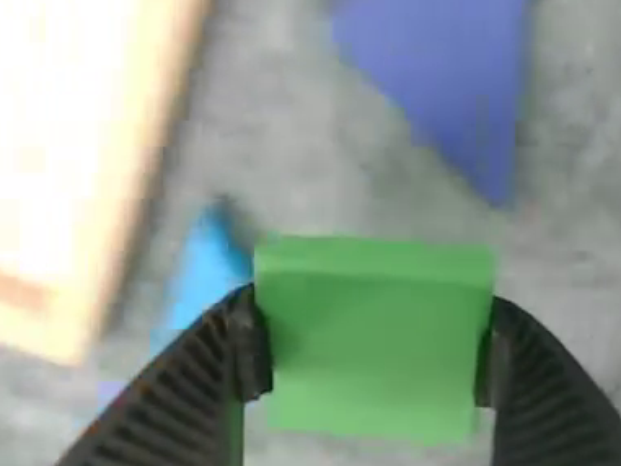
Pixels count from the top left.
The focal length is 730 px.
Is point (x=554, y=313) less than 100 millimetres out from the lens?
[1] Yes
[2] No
[2]
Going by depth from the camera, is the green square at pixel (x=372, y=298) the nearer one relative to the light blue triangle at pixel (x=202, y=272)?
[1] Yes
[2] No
[1]
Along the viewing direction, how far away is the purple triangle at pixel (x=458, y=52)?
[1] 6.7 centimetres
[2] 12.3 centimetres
[2]
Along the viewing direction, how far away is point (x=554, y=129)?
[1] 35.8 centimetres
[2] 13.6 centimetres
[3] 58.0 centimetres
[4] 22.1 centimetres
[2]
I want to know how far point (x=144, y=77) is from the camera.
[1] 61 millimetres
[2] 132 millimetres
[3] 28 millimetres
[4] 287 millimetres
[2]
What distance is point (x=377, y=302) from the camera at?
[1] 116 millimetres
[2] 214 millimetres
[1]
